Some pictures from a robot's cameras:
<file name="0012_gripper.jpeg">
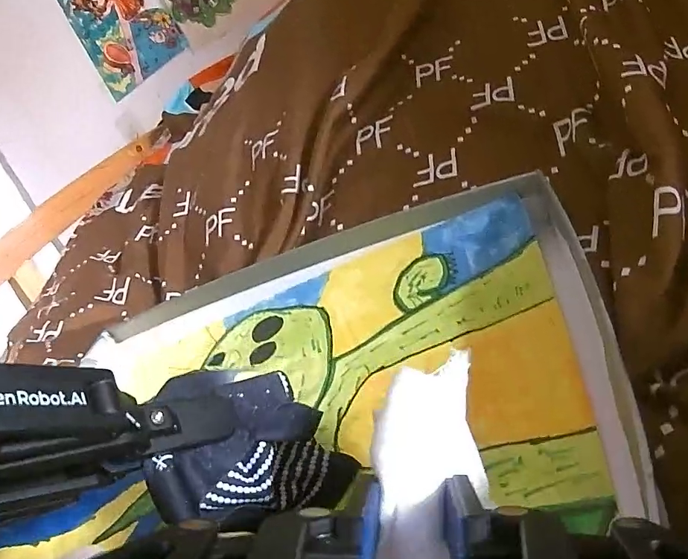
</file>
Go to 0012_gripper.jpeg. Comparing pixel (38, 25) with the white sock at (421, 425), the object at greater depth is pixel (38, 25).
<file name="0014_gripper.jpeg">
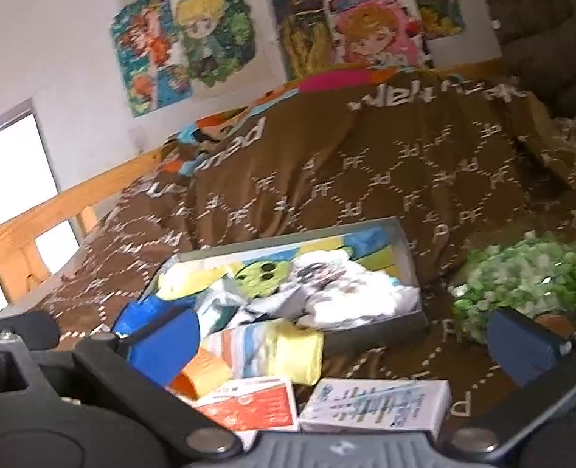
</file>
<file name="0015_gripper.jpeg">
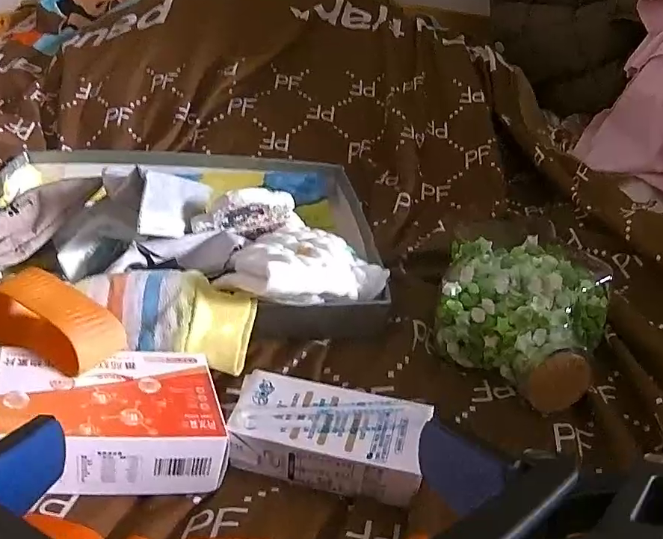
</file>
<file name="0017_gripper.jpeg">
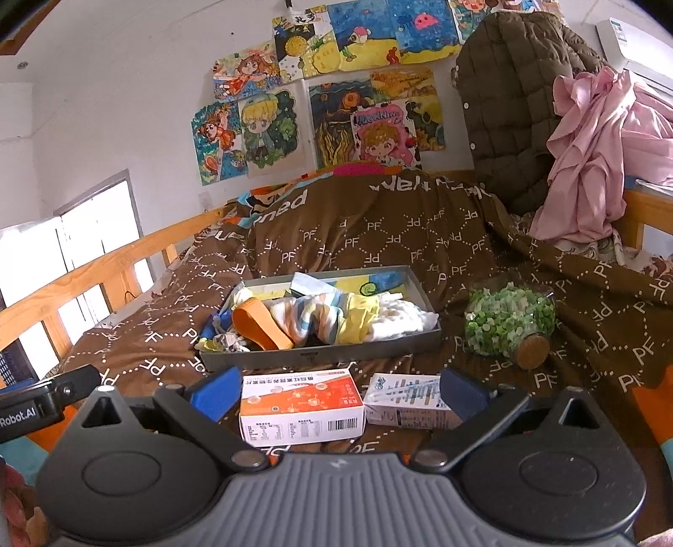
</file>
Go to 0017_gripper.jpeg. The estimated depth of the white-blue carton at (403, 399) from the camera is 31.5 centimetres.
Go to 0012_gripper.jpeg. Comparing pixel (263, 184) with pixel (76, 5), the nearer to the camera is pixel (263, 184).
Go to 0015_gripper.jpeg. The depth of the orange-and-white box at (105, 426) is 25.6 centimetres.
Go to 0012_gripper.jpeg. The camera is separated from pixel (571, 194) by 29.8 centimetres.
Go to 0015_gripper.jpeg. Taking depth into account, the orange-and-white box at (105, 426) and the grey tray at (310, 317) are 16.7 centimetres apart.
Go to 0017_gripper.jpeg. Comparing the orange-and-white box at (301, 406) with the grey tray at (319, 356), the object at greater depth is the grey tray.
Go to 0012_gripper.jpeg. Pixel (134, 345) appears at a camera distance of 41.8 centimetres.
